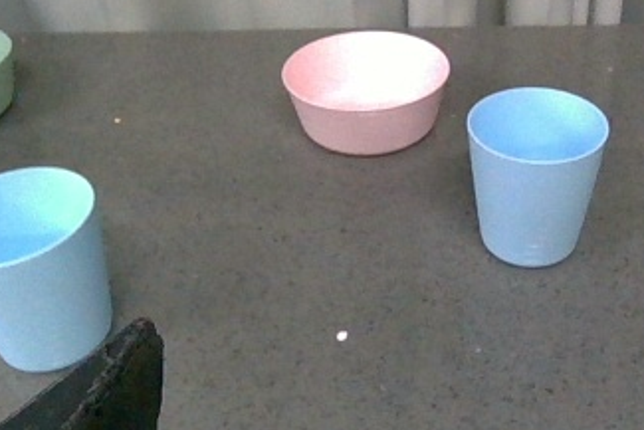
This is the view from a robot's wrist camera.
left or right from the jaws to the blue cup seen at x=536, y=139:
right
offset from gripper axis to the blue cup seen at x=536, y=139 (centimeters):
right: 6.0 / down: 15.6
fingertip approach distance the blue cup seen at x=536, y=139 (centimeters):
34.0
